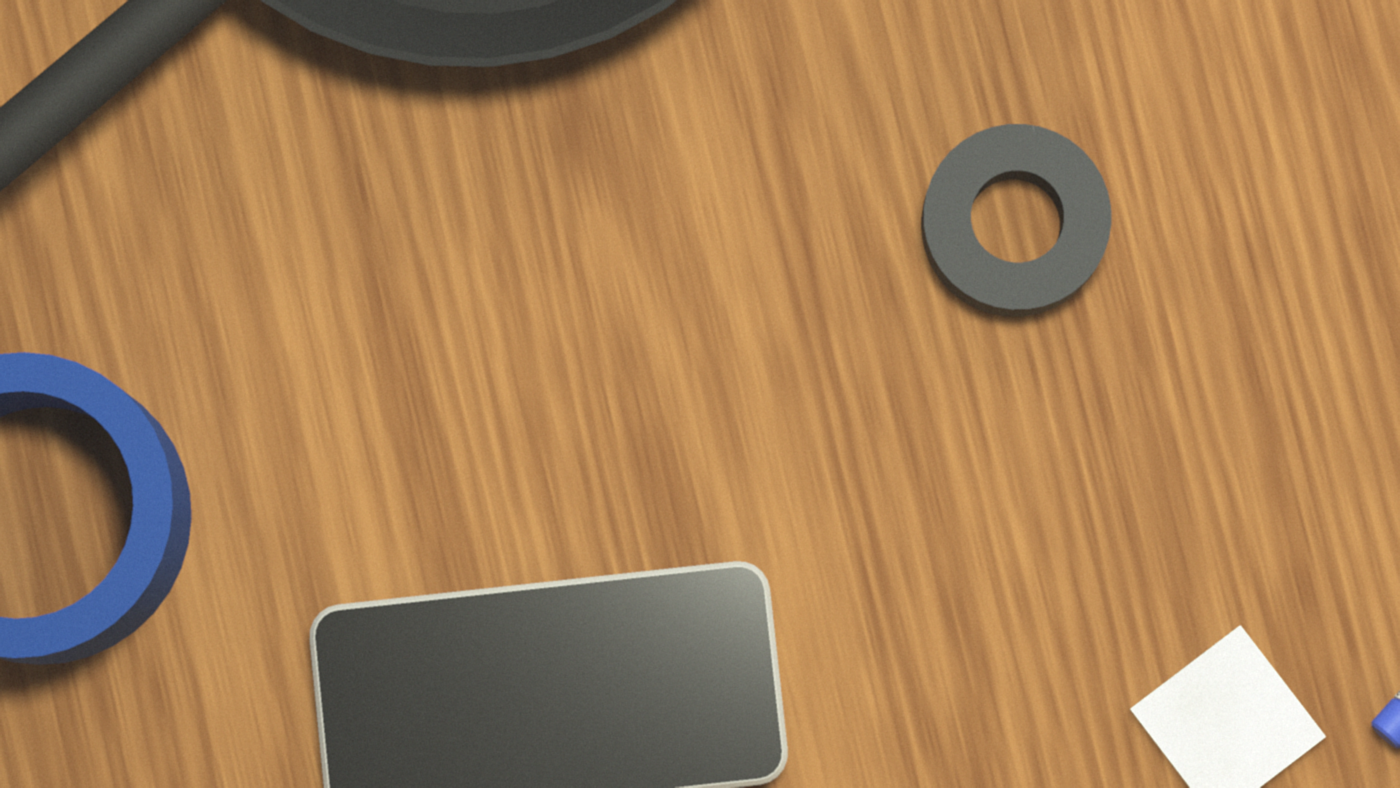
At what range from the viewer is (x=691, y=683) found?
4.480 ft

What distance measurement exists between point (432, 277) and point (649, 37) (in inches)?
4.46

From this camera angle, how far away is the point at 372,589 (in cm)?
137.8

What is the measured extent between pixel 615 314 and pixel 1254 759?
267 mm

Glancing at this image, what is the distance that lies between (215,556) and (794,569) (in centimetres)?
19.9

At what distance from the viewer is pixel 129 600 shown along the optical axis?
52.37 inches

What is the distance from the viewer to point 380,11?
1384mm

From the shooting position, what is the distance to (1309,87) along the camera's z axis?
139.6 centimetres

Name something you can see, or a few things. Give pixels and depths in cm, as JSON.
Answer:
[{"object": "tile", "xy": [1227, 718], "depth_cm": 136.7}]

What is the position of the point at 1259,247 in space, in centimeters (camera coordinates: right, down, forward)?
(19.4, -5.1, 139.0)

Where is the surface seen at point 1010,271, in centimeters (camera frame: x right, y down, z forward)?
(10.6, -4.2, 137.0)

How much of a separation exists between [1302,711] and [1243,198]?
0.587 feet

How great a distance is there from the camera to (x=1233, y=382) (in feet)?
4.542

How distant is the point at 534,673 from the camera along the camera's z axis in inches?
53.79

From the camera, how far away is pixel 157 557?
1332 millimetres
